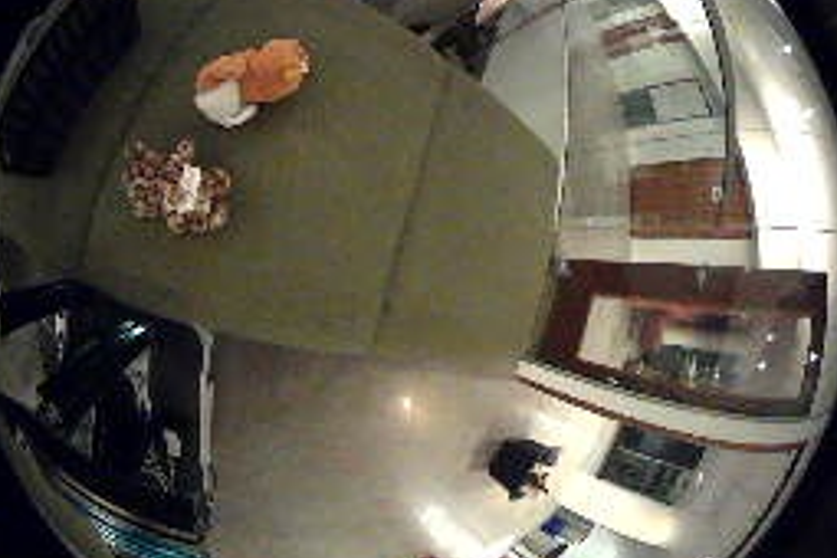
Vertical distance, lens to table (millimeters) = 417
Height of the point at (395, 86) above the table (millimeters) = 0
